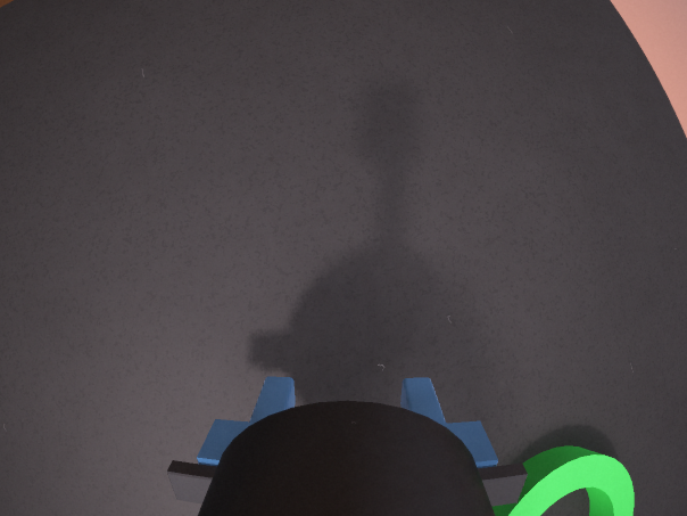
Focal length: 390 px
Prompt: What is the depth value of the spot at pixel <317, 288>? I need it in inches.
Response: 7.2

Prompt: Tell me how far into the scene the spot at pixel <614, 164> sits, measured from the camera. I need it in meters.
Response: 0.228

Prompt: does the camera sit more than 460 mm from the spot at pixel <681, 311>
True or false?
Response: False.

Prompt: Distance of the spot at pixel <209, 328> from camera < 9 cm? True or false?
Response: False.

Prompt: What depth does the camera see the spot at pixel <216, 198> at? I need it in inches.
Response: 7.2

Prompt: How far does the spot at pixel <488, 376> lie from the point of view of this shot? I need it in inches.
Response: 7.3

